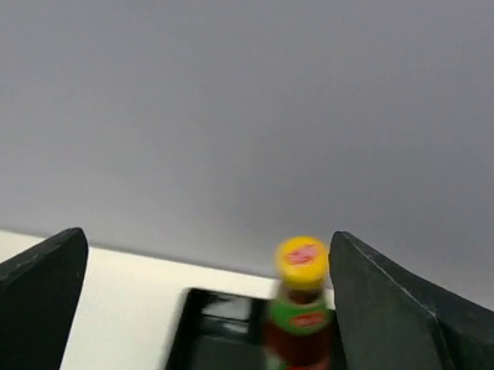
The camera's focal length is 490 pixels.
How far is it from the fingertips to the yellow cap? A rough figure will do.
16 cm
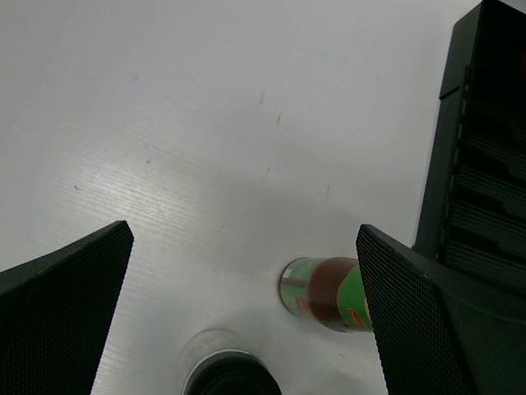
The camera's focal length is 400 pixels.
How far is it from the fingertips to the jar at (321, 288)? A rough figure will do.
14 cm
